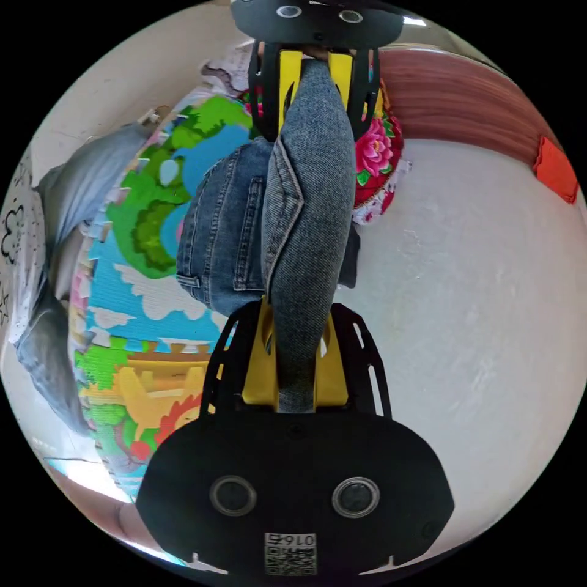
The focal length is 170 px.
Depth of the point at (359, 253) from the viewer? 0.908 metres.
